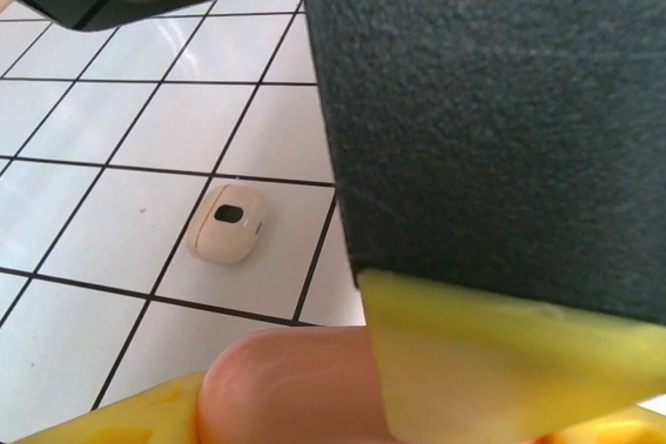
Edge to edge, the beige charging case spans 4 centimetres.
